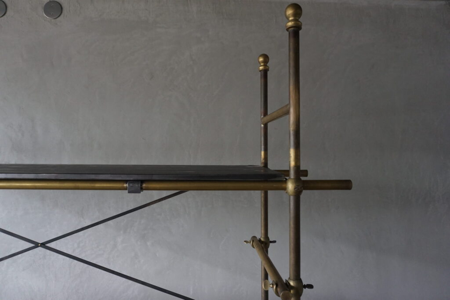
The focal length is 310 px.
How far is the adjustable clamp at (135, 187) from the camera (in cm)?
91.5
